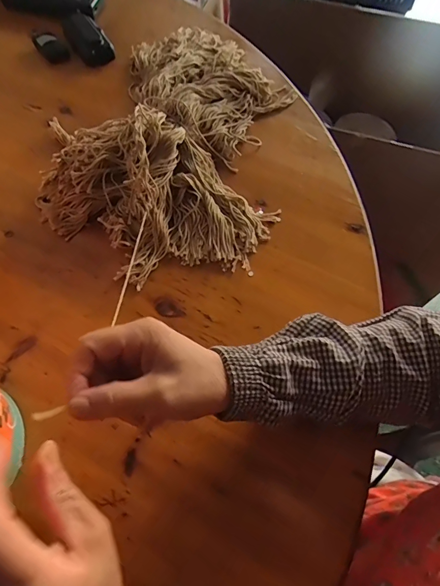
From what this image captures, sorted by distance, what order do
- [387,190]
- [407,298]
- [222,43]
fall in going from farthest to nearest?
[407,298], [387,190], [222,43]

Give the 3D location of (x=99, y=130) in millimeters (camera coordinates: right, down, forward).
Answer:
(-140, -190, 436)

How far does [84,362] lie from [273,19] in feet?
3.465

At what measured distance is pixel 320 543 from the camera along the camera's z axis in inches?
12.14

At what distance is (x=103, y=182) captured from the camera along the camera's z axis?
41.2cm

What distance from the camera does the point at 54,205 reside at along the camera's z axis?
1.374 feet

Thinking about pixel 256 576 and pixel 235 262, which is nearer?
pixel 256 576

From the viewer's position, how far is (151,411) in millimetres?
231

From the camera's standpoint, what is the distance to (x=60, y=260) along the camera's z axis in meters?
0.412

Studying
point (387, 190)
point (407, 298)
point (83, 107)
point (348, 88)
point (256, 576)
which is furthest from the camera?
point (348, 88)

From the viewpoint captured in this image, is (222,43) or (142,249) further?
(222,43)

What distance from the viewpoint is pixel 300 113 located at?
0.541 meters

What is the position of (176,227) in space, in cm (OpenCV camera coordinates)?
(-4.9, -7.4, 42.5)

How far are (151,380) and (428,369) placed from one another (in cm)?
22.2

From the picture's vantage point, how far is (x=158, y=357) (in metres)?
0.242

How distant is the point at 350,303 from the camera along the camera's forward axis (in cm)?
40.9

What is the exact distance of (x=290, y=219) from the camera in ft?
1.493

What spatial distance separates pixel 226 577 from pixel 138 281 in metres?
0.273

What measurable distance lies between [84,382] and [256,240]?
0.843 feet

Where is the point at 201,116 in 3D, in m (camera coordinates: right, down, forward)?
(-0.022, -0.221, 0.467)

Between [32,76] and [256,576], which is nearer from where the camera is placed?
[256,576]

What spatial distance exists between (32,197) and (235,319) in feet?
0.926

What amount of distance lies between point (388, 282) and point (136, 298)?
0.673 m
